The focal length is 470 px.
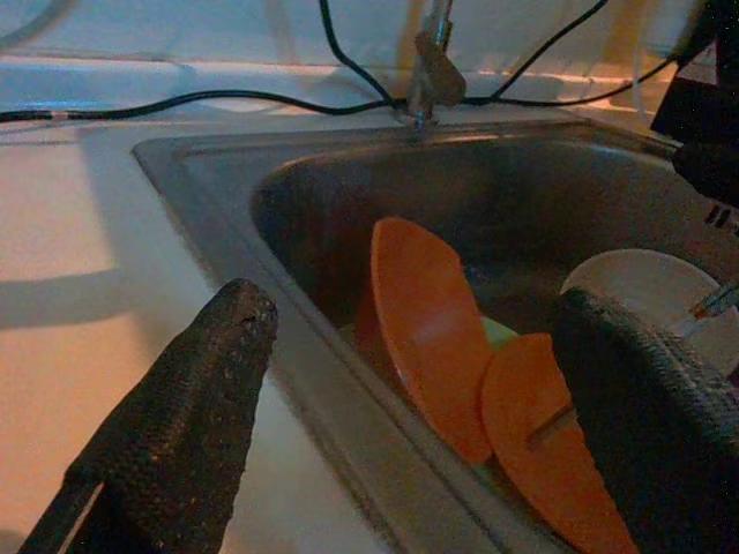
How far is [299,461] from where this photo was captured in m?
0.130

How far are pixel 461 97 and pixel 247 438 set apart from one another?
1.215ft

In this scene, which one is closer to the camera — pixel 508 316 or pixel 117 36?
pixel 117 36

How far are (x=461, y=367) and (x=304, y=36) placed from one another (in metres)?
0.293

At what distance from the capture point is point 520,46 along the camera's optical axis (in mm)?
533

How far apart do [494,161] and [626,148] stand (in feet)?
0.518

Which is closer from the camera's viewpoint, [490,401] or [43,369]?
[43,369]

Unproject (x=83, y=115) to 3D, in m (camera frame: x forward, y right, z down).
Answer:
(0.311, -0.192, -0.110)

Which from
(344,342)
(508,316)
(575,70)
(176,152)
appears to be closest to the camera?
(344,342)

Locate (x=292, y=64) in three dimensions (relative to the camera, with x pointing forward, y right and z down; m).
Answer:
(0.387, -0.066, -0.179)

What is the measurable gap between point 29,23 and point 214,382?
0.329 m

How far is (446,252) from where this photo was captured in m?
0.393

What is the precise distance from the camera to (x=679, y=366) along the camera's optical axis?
6.8cm

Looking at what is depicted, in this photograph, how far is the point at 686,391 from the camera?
0.064 metres

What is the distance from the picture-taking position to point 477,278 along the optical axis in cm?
50.4

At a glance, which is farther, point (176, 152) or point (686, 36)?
point (686, 36)

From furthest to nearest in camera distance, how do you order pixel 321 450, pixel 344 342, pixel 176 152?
1. pixel 176 152
2. pixel 344 342
3. pixel 321 450

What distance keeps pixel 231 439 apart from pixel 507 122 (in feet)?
1.585

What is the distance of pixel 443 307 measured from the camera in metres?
0.391

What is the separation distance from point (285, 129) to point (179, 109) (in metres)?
0.079

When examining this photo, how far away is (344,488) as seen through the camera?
0.124m

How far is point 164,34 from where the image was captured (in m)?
0.326

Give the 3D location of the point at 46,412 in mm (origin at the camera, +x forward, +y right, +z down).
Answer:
(135, -94, 38)
